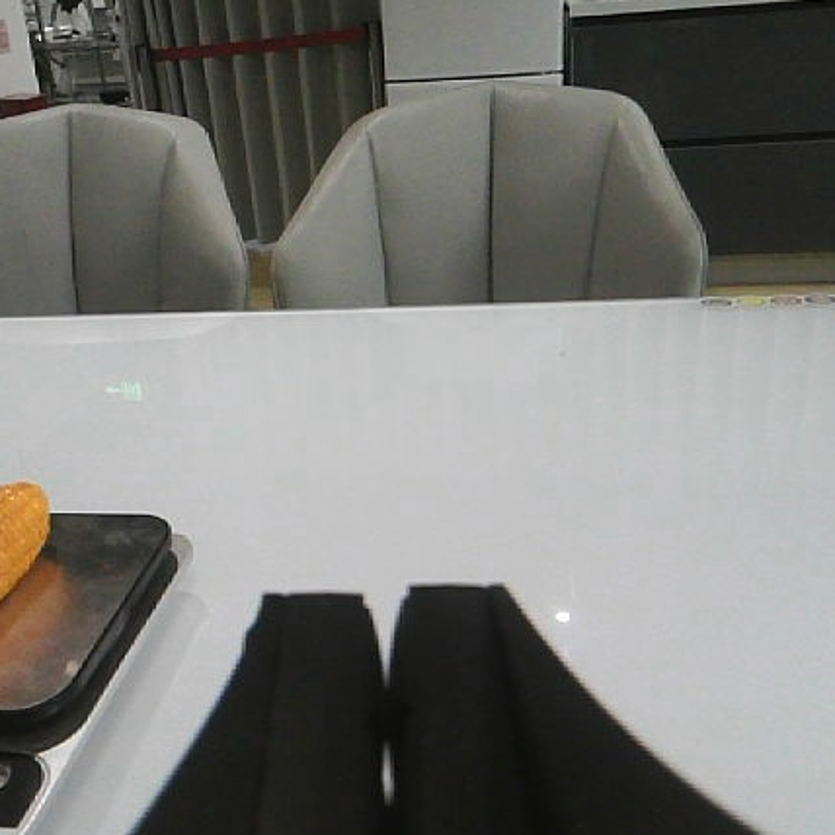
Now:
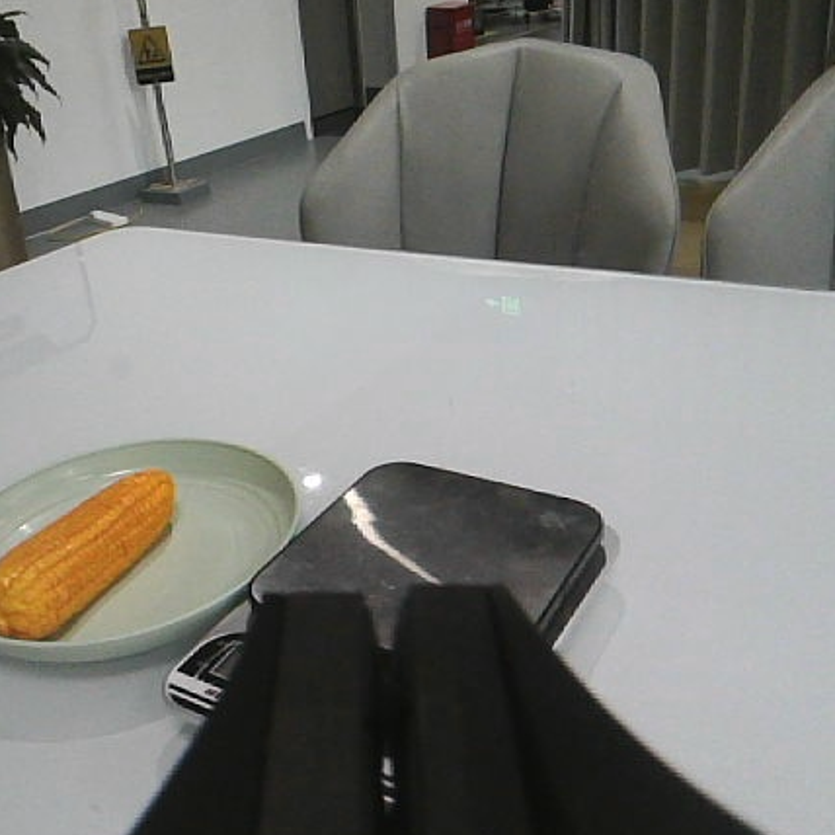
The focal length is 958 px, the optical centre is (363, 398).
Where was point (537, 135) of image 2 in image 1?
[101, 195]
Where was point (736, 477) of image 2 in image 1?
[306, 471]
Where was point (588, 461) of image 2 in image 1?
[166, 482]
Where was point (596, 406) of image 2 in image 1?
[173, 432]
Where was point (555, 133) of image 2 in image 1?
[118, 192]
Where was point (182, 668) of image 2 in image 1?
out of view
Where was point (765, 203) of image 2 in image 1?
[321, 241]
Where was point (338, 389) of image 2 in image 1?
out of view
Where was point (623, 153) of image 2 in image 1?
[186, 205]
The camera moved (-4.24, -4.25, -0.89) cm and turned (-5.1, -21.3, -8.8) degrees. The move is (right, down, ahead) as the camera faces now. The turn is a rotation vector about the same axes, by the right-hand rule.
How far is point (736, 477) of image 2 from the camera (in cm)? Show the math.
Same point in image 1: (306, 471)
Lens distortion: small
With the camera's turn undone = (306, 471) rotated by (5.1, 21.3, 8.8) degrees = (666, 405)
Shift in y = 405 - 477 = -72 px
Pixels from centre = 405 - 398 = 7 px
Depth = (focal length * move down - pixels from centre * move ahead) / shift = (958 * (-4.25) - 7 * (-0.89)) / (-72) = (-4071.5 - (-6.23)) / (-72) = -4065.27 / (-72) = 56.5 cm
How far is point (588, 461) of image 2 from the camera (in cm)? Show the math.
Same point in image 1: (166, 482)
Lens distortion: small
With the camera's turn undone = (166, 482) rotated by (5.1, 21.3, 8.8) degrees = (521, 392)
Shift in y = 392 - 461 = -69 px
Pixels from centre = 392 - 398 = -6 px
Depth = (focal length * move down - pixels from centre * move ahead) / shift = (958 * (-4.25) - (-6) * (-0.89)) / (-69) = (-4071.5 - 5.34) / (-69) = -4076.84 / (-69) = 59.1 cm
